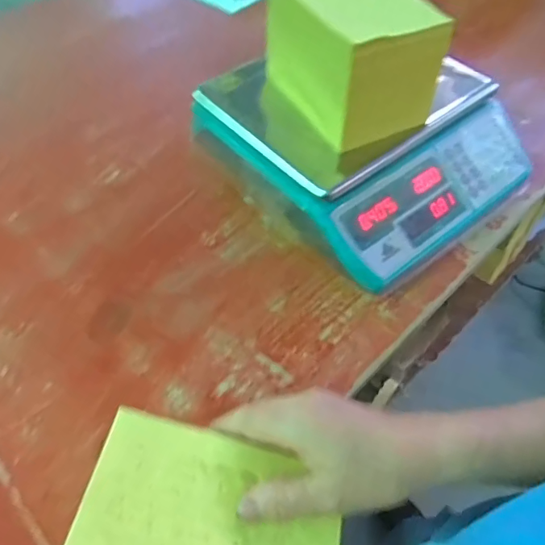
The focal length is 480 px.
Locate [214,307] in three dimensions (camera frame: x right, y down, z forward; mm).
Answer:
(-62, 37, 503)

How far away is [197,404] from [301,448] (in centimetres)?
16.6

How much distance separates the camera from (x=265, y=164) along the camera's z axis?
0.504 m

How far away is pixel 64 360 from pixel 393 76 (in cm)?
42.3

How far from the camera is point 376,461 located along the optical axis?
0.292m

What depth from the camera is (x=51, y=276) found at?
52.3cm

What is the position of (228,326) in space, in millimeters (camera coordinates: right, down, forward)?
(-45, 55, 491)

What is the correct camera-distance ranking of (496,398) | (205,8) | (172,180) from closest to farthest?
1. (172,180)
2. (205,8)
3. (496,398)

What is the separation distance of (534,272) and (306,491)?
1561mm

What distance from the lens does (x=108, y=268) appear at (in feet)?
1.738

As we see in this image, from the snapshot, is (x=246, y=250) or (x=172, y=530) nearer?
(x=172, y=530)

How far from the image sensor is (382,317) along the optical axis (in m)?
0.505

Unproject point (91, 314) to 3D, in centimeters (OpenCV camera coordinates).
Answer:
(-19.0, 4.4, 50.0)

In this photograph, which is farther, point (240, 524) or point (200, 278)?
point (200, 278)

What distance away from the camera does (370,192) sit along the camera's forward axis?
1.624ft

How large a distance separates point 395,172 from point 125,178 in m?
0.337

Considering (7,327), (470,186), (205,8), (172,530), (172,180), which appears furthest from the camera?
(205,8)

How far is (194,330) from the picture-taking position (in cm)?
48.9

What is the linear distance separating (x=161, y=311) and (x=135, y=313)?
2.7 centimetres

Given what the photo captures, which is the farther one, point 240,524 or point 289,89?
point 289,89

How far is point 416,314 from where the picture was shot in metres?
0.512

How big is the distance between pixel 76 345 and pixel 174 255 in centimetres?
13.8

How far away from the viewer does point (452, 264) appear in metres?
0.540
